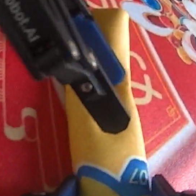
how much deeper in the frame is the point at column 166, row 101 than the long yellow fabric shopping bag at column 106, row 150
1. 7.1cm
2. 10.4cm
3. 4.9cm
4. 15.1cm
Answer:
2
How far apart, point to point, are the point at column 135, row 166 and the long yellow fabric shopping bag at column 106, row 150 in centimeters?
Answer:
2.1cm
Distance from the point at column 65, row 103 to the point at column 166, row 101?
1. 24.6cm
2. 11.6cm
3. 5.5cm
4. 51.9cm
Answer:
2
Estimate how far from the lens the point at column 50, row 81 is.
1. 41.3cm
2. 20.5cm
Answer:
2
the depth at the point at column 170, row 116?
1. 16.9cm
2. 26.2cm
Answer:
2
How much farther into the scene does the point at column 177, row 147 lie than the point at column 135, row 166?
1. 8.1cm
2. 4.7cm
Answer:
1
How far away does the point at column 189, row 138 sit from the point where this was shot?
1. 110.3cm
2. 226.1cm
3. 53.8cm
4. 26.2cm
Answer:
4
